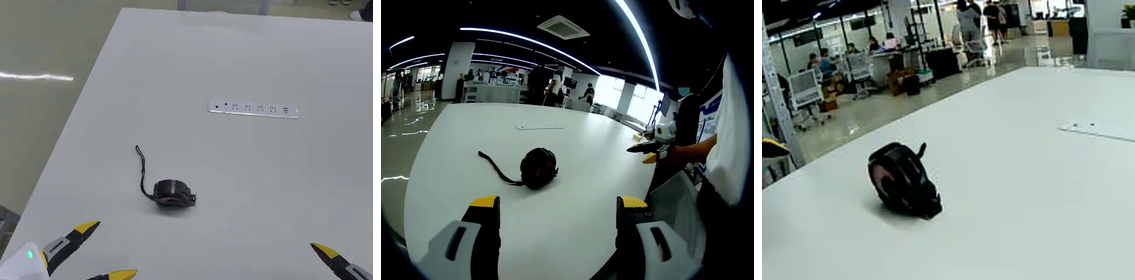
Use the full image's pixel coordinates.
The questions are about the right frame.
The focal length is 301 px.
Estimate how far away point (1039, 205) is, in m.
0.350
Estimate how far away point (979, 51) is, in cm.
510.8
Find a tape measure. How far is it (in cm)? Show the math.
Location: (903, 179)
Edges: (892, 142), (913, 216)
Size in pixels = √((913 - 892)² + (216 - 142)²) = 77 px
Real size ≈ 9.7 cm
Depth = focal length · real size / size in pixels = 301 · 9.7 / 77 = 37.9 cm
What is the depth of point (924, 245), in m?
0.327
